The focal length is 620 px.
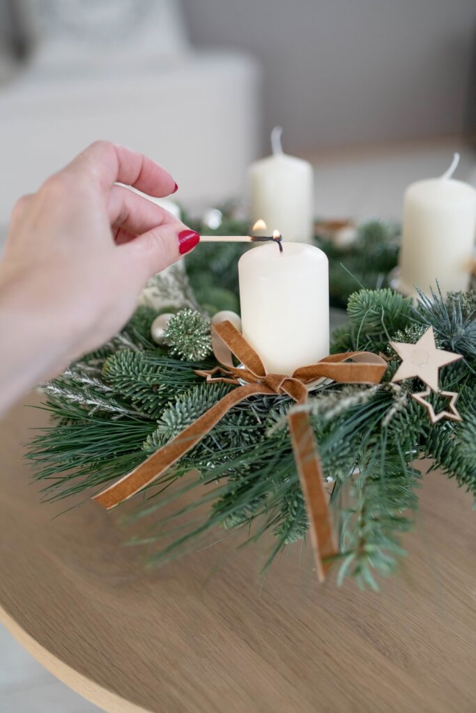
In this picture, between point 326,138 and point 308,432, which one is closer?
point 308,432

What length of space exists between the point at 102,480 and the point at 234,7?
9.34ft

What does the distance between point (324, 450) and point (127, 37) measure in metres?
2.44

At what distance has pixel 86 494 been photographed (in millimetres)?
654

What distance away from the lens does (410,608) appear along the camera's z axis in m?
0.51

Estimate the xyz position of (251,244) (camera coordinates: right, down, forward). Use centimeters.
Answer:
(2, -18, 100)

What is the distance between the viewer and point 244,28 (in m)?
2.87

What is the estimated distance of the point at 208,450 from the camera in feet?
1.74

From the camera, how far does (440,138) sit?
325 centimetres

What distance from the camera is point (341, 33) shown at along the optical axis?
2914 mm

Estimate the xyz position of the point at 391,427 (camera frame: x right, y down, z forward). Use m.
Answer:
(0.12, 0.06, 0.50)

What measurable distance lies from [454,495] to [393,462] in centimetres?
19

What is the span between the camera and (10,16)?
2686 millimetres

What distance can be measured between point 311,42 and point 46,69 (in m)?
1.26

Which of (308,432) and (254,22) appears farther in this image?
(254,22)

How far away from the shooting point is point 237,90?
2.46 metres

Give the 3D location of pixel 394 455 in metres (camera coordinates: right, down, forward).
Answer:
(0.12, 0.08, 0.49)

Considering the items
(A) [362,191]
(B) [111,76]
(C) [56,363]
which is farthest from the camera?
(A) [362,191]

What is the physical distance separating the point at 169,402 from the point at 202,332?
0.10 metres

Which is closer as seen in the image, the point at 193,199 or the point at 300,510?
the point at 300,510

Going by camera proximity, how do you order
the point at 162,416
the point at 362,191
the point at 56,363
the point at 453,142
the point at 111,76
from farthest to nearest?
1. the point at 453,142
2. the point at 362,191
3. the point at 111,76
4. the point at 162,416
5. the point at 56,363

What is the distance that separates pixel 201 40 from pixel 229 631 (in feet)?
9.60

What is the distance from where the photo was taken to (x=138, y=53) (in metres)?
2.46
